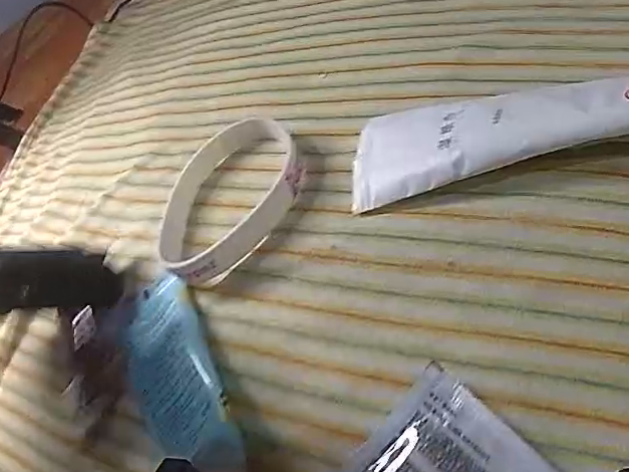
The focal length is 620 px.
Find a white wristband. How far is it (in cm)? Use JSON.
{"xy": [248, 234], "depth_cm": 21.4}
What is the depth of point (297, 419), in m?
0.179
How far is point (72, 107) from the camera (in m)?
0.364
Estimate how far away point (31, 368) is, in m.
0.249
